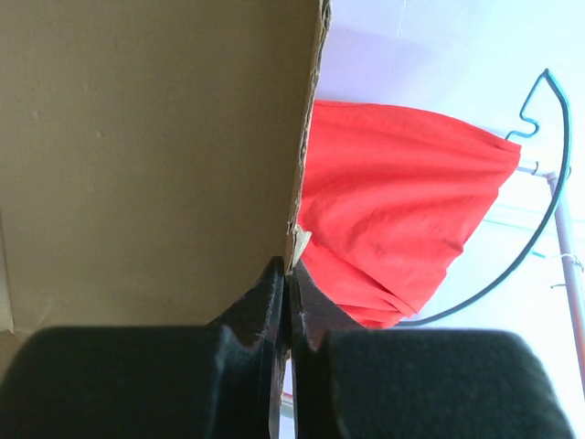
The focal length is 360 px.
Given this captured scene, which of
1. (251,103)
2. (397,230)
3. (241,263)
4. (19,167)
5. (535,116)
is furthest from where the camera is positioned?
(535,116)

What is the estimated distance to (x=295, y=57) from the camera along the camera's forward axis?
0.493 feet

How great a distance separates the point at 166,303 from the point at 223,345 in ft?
0.61

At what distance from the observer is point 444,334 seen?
33mm

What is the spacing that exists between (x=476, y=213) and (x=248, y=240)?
1.388ft

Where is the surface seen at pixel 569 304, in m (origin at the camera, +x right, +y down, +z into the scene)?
(0.380, 0.118, 0.478)

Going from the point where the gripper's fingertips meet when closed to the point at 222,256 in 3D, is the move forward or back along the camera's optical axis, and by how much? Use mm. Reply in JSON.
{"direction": "forward", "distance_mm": 38}

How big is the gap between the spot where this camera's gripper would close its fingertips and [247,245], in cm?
3.6

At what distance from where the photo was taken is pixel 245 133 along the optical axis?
16.8cm

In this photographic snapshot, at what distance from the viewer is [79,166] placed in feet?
0.66

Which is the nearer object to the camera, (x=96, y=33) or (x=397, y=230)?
(x=96, y=33)

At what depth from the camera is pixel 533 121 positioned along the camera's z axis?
1.466ft

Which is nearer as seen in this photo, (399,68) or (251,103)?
(251,103)

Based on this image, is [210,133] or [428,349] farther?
[210,133]

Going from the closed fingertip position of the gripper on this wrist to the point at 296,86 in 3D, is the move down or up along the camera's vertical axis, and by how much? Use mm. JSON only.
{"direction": "up", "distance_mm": 76}

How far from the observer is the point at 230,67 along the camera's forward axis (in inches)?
6.28

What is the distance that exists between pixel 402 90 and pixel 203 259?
0.58 m

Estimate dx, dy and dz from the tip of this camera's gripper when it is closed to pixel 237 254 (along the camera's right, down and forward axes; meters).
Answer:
(-0.021, 0.000, 0.035)

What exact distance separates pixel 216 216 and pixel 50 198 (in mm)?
110

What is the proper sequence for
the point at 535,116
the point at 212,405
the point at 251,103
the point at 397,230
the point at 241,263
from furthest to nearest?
the point at 535,116
the point at 397,230
the point at 241,263
the point at 251,103
the point at 212,405

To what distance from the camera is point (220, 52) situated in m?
0.16

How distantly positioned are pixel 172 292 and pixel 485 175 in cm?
44.1

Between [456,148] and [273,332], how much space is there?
0.47m

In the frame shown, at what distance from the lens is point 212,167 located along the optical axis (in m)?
0.18

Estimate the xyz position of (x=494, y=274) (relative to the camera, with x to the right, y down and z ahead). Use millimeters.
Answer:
(426, 120, 736)

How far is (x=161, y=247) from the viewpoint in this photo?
7.70 inches

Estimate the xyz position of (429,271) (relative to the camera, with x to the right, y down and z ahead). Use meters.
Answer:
(0.208, 0.080, 0.530)
